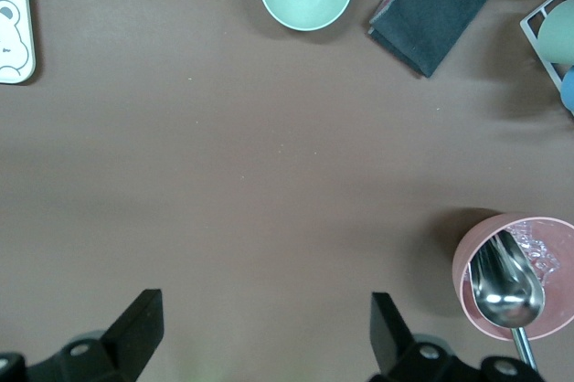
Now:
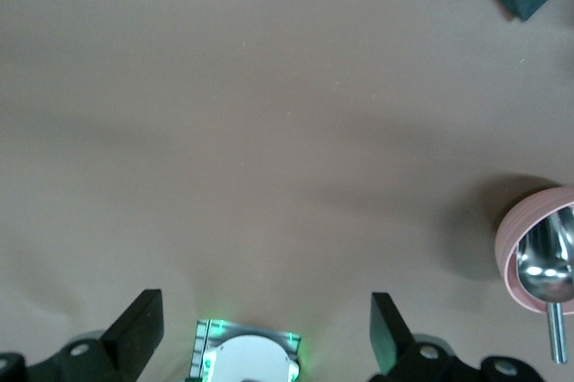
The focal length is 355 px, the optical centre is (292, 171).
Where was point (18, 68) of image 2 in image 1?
[3, 164]
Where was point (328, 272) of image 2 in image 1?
[303, 325]
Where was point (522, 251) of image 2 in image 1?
[477, 281]
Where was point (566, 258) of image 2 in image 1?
[518, 281]
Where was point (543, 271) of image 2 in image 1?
[502, 298]
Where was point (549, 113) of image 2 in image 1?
[474, 150]
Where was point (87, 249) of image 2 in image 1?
[67, 327]
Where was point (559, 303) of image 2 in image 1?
[522, 328]
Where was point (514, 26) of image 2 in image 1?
[423, 83]
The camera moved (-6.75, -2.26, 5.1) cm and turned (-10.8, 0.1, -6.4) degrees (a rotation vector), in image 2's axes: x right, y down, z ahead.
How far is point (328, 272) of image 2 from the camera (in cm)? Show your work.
Match in image 1: (303, 325)
Lens distortion: small
With the camera's turn undone = (303, 325) rotated by (10.8, -0.1, 6.4) degrees = (289, 251)
Disparity in x = 289 - 328 = -39 px
Pixels from centre = 289 - 292 = -3 px
Depth = (focal length × move right - pixels from centre × move ahead) / disparity = (355 × (-6.75) - (-3) × 5.1) / (-39) = (-2396.25 - (-15.3)) / (-39) = -2380.95 / (-39) = 61.0 cm
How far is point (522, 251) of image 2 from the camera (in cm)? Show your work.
Match in image 1: (477, 281)
Lens distortion: small
With the camera's turn undone = (477, 281) rotated by (10.8, -0.1, 6.4) degrees = (459, 230)
Disparity in x = 459 - 522 = -63 px
Pixels from centre = 459 - 292 = 167 px
Depth = (focal length × move right - pixels from centre × move ahead) / disparity = (355 × (-6.75) - 167 × 5.1) / (-63) = (-2396.25 - 851.7) / (-63) = -3247.95 / (-63) = 51.6 cm
